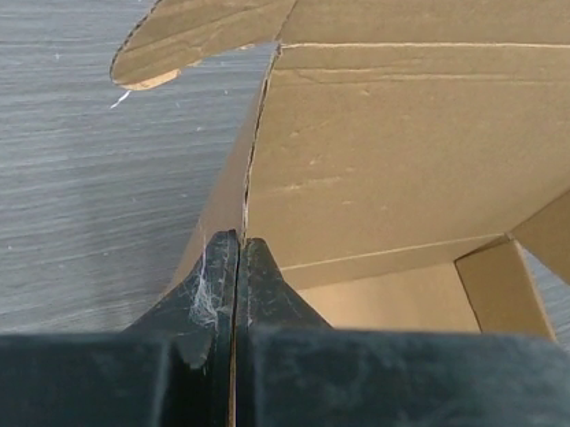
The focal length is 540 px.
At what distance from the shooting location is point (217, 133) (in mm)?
404

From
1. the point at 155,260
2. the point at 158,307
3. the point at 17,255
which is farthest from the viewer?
the point at 155,260

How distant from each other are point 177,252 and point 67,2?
0.700 feet

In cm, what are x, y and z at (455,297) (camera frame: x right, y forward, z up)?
(13.2, 43.4, -6.5)

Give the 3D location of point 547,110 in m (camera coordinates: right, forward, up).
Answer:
(0.111, 0.233, 0.044)

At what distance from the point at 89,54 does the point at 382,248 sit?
0.830 ft

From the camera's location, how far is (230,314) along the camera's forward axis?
3.60 inches

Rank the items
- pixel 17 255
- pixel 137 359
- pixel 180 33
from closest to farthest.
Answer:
pixel 137 359
pixel 180 33
pixel 17 255

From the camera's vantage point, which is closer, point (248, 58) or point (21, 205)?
point (21, 205)

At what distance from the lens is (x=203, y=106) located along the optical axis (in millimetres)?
408

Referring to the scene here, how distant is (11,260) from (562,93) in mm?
304

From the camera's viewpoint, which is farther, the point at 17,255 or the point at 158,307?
the point at 17,255

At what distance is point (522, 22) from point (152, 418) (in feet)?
0.575

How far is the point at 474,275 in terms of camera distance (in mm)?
428

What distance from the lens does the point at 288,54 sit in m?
0.149

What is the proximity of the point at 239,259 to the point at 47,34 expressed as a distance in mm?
332

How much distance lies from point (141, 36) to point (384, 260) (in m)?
0.290

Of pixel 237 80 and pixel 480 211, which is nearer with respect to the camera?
pixel 480 211

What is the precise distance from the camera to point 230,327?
0.086m

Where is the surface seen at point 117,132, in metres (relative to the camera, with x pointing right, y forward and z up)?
(-0.120, 0.372, 0.058)

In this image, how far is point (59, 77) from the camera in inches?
14.47

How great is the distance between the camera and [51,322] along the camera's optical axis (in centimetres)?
31.5

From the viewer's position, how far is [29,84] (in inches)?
14.05
